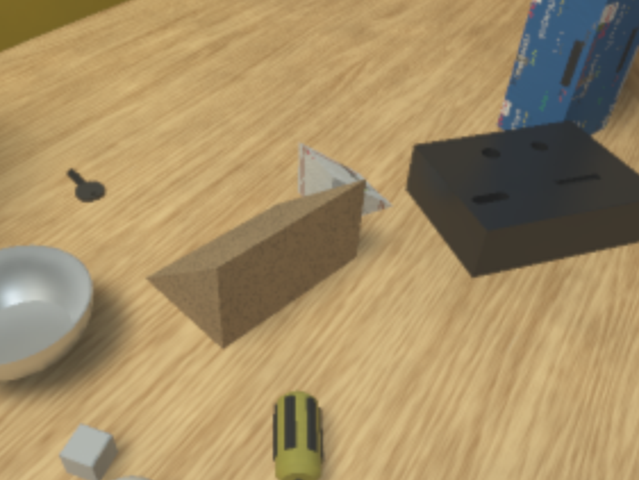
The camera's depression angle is 41°.
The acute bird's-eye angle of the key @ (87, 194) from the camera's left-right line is 48°.
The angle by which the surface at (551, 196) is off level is 2°.
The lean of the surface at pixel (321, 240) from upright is 0°.
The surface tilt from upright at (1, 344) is 90°.
